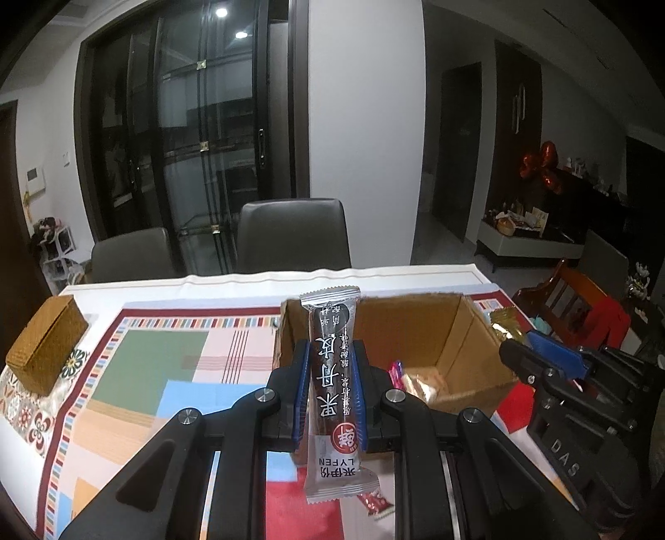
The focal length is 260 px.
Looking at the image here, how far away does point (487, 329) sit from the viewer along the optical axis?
24.9cm

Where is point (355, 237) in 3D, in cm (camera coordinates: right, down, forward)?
(14.2, -24.6, 139.0)

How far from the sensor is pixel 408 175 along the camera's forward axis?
1.21 meters

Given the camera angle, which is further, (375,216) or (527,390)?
(375,216)

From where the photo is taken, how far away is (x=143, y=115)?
0.98m

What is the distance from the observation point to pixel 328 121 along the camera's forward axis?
41.07 inches

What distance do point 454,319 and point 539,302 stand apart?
0.63 metres

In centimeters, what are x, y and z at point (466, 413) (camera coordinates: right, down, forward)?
(4.4, 4.2, 6.6)

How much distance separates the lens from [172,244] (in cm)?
140.4

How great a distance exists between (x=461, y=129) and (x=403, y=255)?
2.12 metres

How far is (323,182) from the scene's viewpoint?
1213 mm

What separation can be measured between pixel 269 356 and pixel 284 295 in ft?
0.59

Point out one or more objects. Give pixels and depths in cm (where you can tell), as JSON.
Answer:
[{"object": "small red candy", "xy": [376, 503]}, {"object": "long dark-brown bar", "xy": [333, 374], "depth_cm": 10.7}]

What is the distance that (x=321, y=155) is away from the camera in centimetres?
113.7

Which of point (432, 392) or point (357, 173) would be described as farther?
point (357, 173)

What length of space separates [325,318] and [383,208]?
1.29 m

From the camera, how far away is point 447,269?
649mm

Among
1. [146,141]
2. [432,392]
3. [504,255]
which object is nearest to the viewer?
[432,392]
